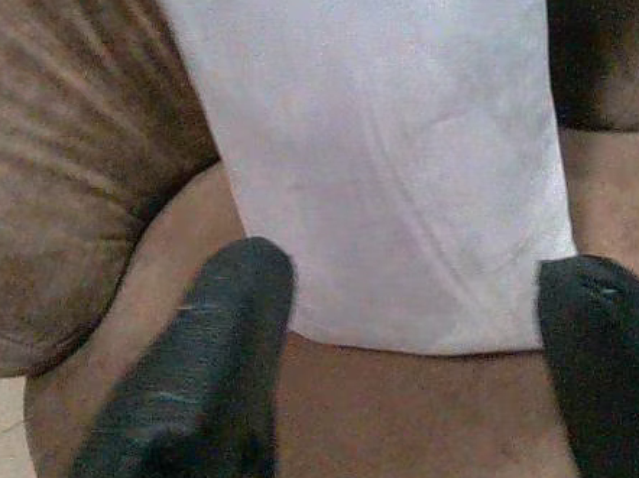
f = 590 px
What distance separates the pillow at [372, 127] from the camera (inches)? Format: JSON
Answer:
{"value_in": 12.4}
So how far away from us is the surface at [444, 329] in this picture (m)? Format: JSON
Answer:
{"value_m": 0.402}
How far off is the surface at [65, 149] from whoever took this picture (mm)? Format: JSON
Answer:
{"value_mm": 604}
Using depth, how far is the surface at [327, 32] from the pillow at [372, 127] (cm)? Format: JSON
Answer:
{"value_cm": 5.5}
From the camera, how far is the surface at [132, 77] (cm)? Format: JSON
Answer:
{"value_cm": 61.9}
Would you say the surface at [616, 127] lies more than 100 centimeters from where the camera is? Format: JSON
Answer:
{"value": false}
